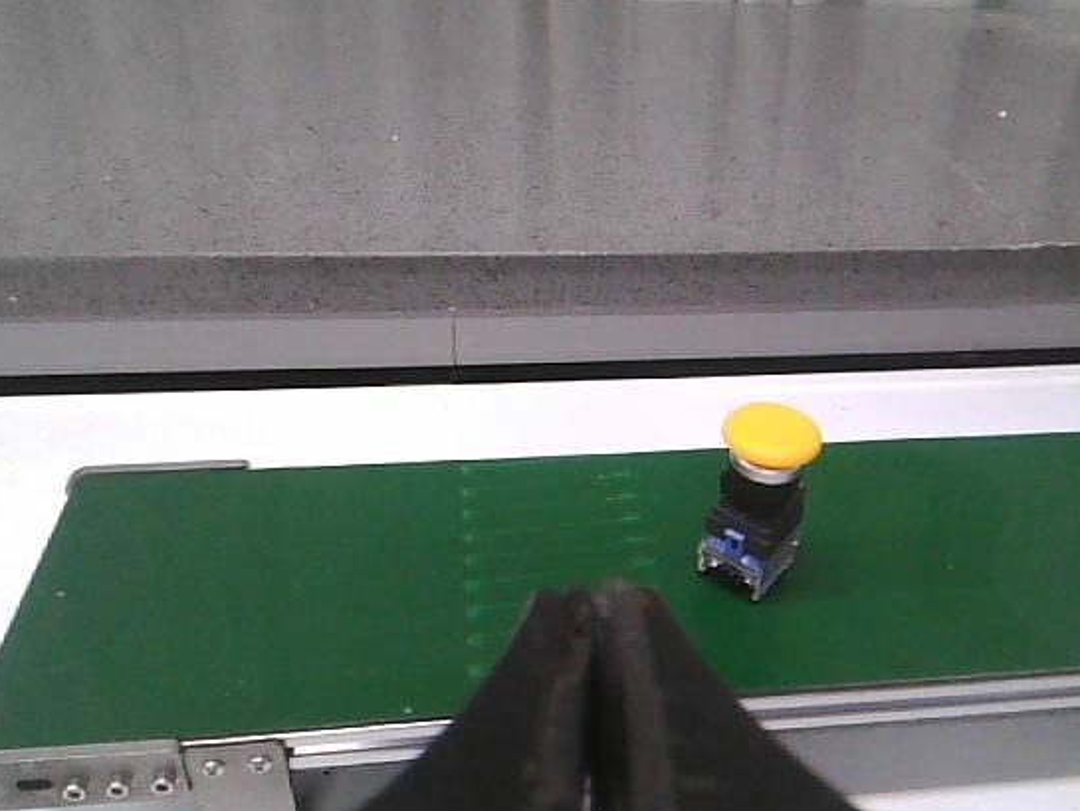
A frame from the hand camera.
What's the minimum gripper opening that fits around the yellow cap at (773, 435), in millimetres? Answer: 35 mm
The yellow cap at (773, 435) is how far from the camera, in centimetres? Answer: 35.9 cm
